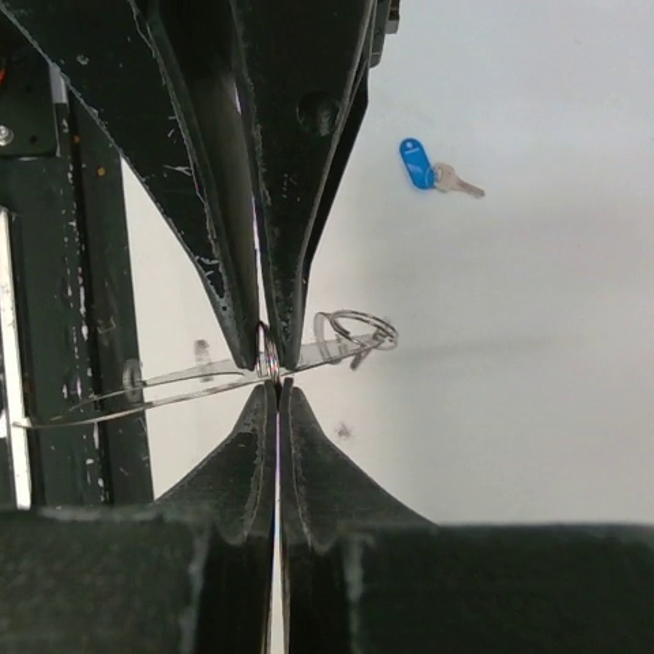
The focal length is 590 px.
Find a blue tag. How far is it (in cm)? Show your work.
Location: (413, 156)
Edge pixels: (406, 139), (428, 189)
Apparent span = sqrt((428 - 406)^2 + (189 - 139)^2) = 55 px
Actual span: about 4.8 cm
Depth = focal length * actual span / apparent span = 590 * 4.8 / 55 = 51.5 cm
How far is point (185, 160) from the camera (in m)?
0.11
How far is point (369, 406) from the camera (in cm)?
48.5
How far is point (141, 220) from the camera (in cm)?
45.5
